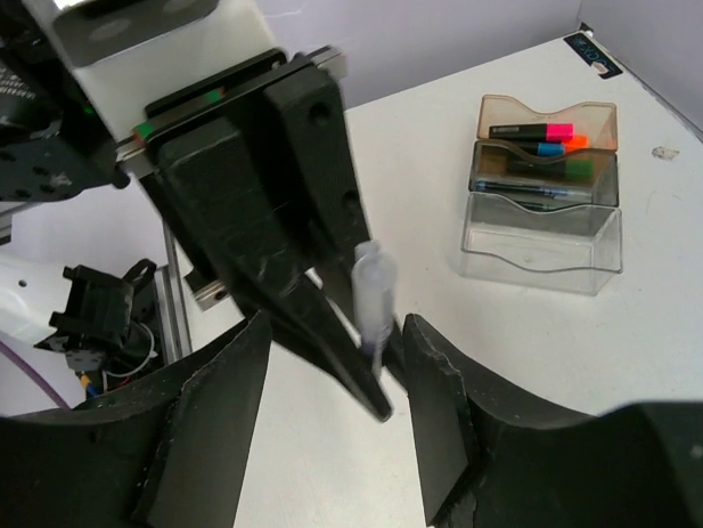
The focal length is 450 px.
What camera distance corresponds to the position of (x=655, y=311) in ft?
1.563

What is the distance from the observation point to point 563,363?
0.463 metres

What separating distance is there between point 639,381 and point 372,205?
364 millimetres

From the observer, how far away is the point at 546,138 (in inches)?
22.69

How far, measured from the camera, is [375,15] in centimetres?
62.9

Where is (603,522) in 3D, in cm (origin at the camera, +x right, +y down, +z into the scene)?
(2.3, 2.4, 3.9)

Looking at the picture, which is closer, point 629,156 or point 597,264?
point 597,264

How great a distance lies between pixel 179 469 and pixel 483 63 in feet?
2.683

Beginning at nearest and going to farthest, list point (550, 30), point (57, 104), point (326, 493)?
point (57, 104) < point (326, 493) < point (550, 30)

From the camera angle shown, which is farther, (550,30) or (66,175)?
(550,30)

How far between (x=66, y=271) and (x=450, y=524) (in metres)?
0.430

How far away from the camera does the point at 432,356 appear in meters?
0.104

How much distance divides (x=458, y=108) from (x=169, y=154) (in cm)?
61.2

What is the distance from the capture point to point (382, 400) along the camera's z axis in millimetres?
168

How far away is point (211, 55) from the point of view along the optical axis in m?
0.136

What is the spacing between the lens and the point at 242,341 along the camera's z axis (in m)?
0.116

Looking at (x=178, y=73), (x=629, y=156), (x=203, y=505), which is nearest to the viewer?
(x=203, y=505)

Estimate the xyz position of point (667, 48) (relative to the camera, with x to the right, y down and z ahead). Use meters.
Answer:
(0.436, -0.297, 0.613)

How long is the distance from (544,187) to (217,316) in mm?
440

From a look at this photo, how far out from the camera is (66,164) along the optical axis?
0.683ft

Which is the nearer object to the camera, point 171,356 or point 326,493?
point 326,493

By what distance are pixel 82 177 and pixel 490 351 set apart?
1.339 feet

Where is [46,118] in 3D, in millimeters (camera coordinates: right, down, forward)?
(-134, -64, 197)
